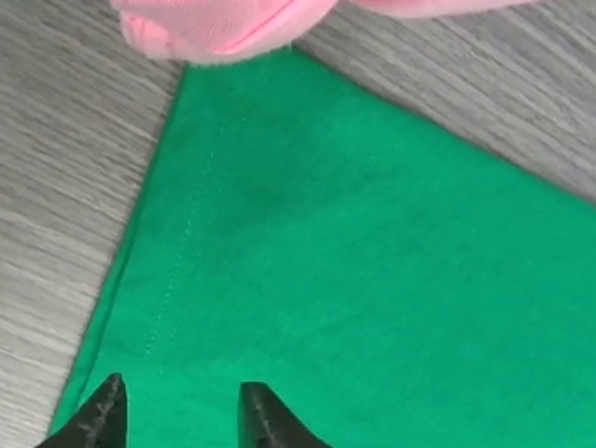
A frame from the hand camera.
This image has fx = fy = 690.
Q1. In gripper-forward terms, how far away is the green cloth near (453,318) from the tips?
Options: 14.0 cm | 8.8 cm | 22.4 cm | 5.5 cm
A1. 5.5 cm

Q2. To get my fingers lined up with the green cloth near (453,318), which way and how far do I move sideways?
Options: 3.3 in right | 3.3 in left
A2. 3.3 in right

